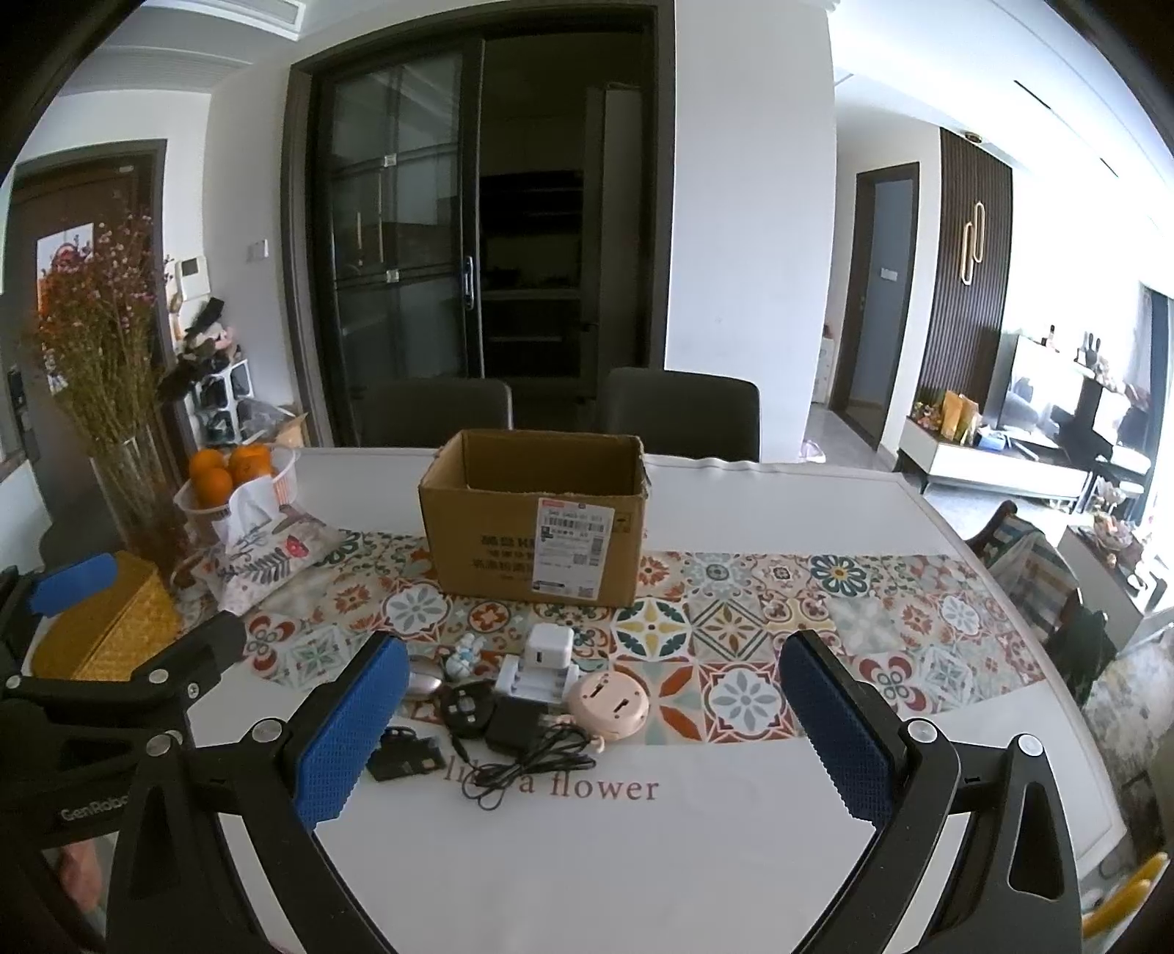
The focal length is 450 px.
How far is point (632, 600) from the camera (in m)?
0.506
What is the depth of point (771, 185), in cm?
120.1
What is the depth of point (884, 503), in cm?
73.0
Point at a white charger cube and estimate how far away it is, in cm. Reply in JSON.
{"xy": [549, 646], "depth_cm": 41.8}
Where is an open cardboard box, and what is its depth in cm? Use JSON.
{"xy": [536, 514], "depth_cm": 44.5}
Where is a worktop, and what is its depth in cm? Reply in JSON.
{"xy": [734, 845], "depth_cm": 27.6}
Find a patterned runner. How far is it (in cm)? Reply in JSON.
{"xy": [734, 661], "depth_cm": 44.7}
